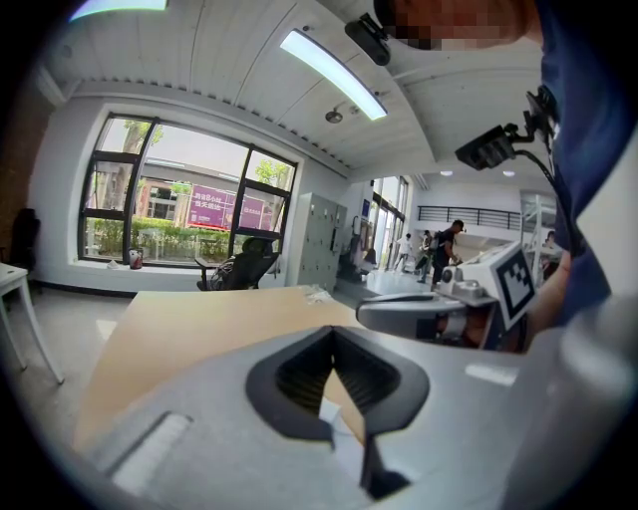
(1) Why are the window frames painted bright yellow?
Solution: The window frames aren't yellow; they are dark, close to black.
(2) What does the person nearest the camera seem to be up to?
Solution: Apparently handling or demonstrating gripper equipment
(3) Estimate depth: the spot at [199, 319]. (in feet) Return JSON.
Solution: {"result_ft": 1.4}
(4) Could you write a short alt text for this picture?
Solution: Fisheye view past a dark two-jawed gripper into a bright workspace with a wooden-looking tabletop, large windows and several people in the background.
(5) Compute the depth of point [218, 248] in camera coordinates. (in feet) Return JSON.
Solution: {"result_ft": 7.1}
